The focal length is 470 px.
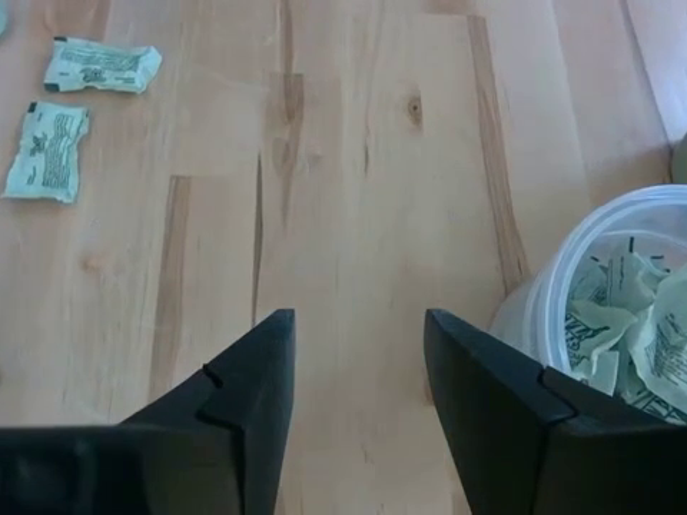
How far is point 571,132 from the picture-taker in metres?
0.262

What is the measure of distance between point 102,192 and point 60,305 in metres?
0.057

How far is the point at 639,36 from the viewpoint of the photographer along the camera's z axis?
0.947ft

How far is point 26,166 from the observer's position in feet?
0.720

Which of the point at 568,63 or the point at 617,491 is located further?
the point at 568,63

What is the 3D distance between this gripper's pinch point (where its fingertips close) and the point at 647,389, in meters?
0.102

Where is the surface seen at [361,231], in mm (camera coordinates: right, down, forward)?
(9, -13, 232)

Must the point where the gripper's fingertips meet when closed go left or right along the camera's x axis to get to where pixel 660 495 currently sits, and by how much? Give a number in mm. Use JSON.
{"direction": "right", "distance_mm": 25}

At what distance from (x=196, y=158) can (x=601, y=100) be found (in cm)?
22.9

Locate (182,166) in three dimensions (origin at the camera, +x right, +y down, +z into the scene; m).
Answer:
(-0.081, -0.046, 0.232)

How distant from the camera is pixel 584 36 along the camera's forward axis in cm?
28.4

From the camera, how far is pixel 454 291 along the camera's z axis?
228 mm

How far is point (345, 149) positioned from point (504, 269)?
10.1 centimetres

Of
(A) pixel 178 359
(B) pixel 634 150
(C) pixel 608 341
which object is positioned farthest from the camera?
(B) pixel 634 150

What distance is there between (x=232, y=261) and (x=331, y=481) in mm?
107

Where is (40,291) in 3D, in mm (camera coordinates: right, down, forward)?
(-138, 15, 207)

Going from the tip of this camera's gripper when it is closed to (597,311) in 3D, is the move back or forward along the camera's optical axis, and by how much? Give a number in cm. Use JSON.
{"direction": "forward", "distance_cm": 4.2}

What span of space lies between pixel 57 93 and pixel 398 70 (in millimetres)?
183

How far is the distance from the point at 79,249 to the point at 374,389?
0.152 m

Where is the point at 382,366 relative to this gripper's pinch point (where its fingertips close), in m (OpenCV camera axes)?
(0.011, 0.032, 0.103)

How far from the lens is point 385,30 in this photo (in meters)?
0.270

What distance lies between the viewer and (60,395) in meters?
0.195

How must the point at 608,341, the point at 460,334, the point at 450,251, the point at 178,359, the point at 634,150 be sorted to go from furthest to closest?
the point at 634,150 → the point at 450,251 → the point at 178,359 → the point at 608,341 → the point at 460,334

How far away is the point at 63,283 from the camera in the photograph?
0.209 meters

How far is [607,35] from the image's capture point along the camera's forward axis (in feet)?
0.940

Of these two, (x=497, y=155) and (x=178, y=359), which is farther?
(x=497, y=155)

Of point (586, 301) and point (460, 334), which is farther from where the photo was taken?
point (586, 301)
